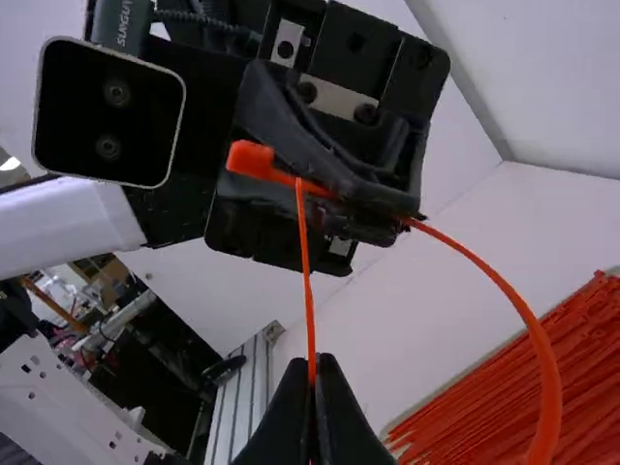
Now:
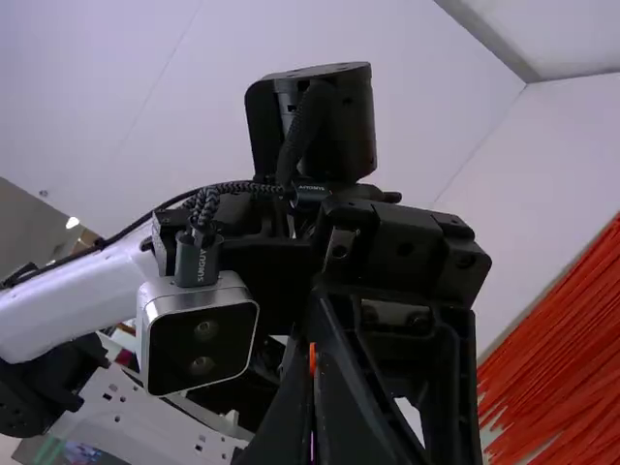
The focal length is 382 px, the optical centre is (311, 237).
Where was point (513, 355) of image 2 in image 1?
[446, 411]
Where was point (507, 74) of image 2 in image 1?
[487, 146]
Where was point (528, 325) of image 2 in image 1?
[464, 386]
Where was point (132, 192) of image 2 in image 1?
hidden
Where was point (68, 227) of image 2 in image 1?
[1, 169]
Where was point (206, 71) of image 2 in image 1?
hidden
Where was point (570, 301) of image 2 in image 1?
[507, 372]
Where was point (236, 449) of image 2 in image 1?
[151, 453]
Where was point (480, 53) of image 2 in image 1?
[469, 121]
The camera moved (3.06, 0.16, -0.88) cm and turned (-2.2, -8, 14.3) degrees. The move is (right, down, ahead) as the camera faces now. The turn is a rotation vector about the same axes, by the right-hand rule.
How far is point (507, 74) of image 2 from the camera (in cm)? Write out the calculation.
In image 1: (487, 146)
Lens distortion: small
With the camera's turn undone = (487, 146) rotated by (2.2, 8, -14.3) degrees = (525, 72)
Disparity in x = 525 - 507 = 18 px
Pixels from centre = 525 - 311 = 214 px
Depth = (focal length × move right - pixels from centre × move ahead) / disparity = (382 × 3.06 - 214 × (-0.88)) / 18 = (1168.92 - (-188.32)) / 18 = 1357.24 / 18 = 75.4 cm
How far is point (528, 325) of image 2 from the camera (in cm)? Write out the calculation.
In image 1: (464, 386)
Lens distortion: small
With the camera's turn undone = (464, 386) rotated by (2.2, 8, -14.3) degrees = (560, 328)
Disparity in x = 560 - 528 = 32 px
Pixels from centre = 560 - 311 = 249 px
Depth = (focal length × move right - pixels from centre × move ahead) / disparity = (382 × 3.06 - 249 × (-0.88)) / 32 = (1168.92 - (-219.12)) / 32 = 1388.04 / 32 = 43.4 cm
